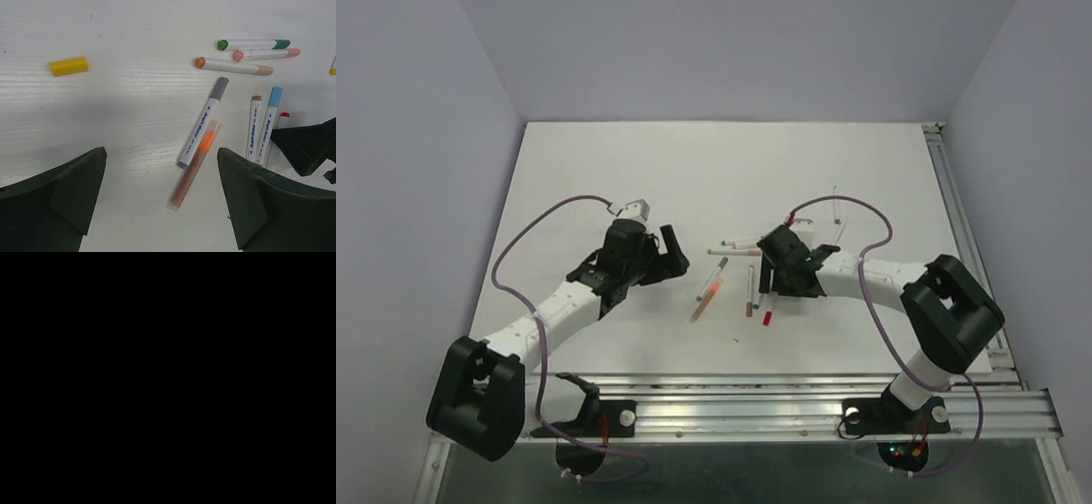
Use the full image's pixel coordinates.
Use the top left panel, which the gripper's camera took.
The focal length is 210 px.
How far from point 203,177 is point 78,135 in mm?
157

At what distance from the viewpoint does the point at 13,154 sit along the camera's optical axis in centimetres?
17.4

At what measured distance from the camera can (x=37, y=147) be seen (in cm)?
18.1

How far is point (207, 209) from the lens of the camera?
0.273 metres

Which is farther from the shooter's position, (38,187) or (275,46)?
(275,46)

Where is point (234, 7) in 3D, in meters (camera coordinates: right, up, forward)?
(0.080, 0.150, 0.252)

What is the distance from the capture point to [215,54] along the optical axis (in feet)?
0.815

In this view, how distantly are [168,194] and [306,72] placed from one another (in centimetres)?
29.0

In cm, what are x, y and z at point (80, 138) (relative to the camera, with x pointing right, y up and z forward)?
(-8.5, -0.9, 19.5)

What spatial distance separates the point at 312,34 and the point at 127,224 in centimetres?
38.7

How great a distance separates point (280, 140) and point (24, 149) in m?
0.309

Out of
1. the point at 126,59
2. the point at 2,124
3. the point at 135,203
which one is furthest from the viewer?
the point at 135,203

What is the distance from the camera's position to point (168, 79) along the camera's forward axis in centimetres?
22.6

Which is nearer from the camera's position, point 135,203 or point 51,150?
point 51,150

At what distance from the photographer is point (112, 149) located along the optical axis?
21.0 centimetres

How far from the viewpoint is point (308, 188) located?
0.245ft

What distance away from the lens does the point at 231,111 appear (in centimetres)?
27.1

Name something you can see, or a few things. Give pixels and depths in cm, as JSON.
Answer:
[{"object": "grey-capped pen", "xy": [204, 122], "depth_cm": 24.6}, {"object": "orange pen", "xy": [195, 163], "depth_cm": 24.9}, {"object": "loose yellow cap", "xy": [68, 66], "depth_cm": 17.7}]
